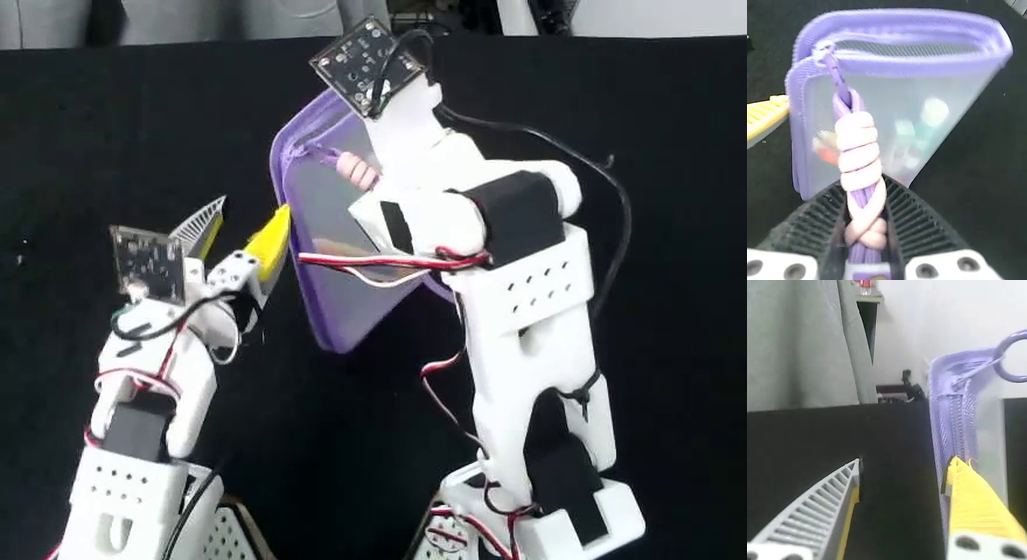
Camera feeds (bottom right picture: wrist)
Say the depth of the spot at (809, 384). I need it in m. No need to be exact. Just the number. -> 0.67
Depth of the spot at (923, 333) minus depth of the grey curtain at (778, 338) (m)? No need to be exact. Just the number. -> 0.91
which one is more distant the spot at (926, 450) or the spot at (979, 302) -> spot at (979, 302)
